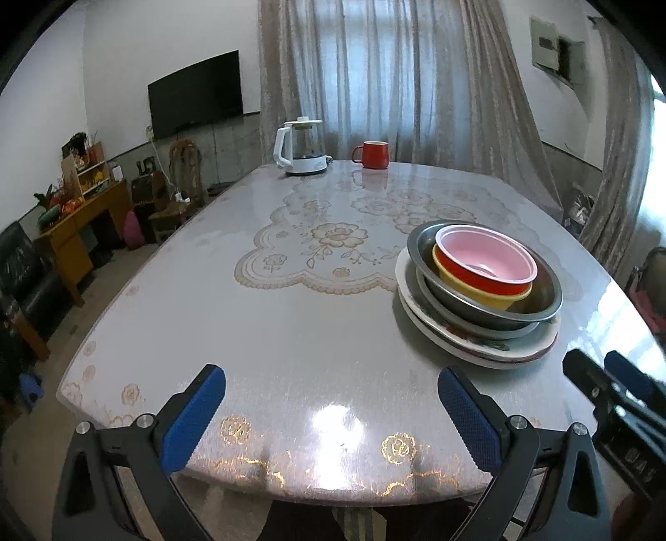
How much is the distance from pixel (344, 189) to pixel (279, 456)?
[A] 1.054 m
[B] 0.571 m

[B] 0.571 m

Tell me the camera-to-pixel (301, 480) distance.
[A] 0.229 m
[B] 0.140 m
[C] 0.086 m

[B] 0.140 m

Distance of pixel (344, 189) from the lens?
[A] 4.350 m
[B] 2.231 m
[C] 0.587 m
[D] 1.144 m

[C] 0.587 m

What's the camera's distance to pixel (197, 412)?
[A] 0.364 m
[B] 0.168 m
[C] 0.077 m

[C] 0.077 m

